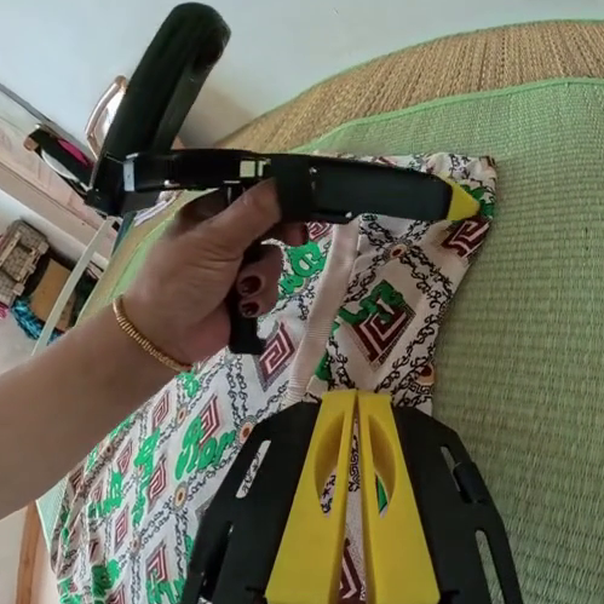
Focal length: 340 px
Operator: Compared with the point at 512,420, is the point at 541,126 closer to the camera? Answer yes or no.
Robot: no
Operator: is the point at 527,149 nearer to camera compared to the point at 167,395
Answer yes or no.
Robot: yes
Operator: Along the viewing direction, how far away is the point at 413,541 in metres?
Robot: 0.055 meters
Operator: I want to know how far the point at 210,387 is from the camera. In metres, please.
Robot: 0.276 meters
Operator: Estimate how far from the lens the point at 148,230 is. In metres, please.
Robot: 0.839 meters
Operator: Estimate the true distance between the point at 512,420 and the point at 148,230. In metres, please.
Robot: 0.896 meters
